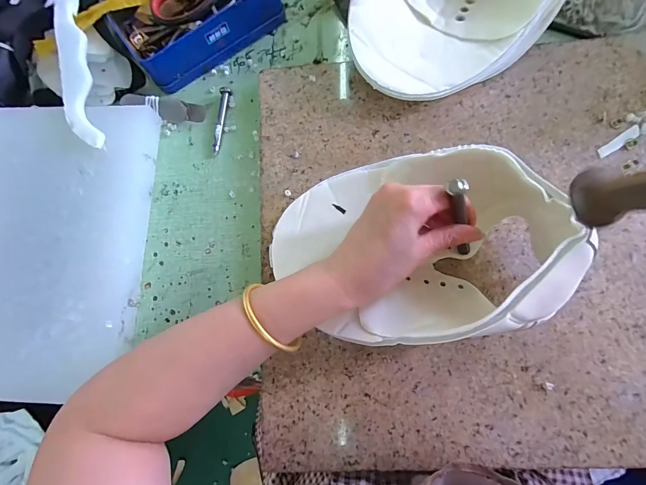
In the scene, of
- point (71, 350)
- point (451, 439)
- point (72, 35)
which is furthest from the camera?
point (72, 35)

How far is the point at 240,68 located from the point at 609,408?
1.587 ft

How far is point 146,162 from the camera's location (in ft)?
1.150

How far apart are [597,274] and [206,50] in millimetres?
446

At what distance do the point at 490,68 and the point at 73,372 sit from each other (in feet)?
1.545

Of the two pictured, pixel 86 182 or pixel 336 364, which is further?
pixel 86 182

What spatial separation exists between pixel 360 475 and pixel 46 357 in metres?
0.304

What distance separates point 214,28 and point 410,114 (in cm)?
22.9

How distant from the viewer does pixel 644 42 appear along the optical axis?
31.9cm

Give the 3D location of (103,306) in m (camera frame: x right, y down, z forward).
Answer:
(-0.210, 0.061, 0.313)

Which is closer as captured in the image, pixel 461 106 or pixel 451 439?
pixel 451 439

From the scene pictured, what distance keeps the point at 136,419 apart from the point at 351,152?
0.280 meters

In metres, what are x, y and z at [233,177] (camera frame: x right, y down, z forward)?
(-0.097, -0.070, 0.354)

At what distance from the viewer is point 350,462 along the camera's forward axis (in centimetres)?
27.2

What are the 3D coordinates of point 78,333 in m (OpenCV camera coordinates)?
(-0.232, 0.086, 0.310)

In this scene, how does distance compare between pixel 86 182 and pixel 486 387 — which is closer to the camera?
pixel 486 387

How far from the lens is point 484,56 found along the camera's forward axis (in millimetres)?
300

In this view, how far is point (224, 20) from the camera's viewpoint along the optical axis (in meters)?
0.350

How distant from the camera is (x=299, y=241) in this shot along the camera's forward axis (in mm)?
307

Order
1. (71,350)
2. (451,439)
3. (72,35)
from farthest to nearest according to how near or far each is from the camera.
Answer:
(72,35) → (71,350) → (451,439)

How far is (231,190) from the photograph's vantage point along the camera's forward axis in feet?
1.152

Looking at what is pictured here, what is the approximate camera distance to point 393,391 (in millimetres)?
282

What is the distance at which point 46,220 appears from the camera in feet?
1.056
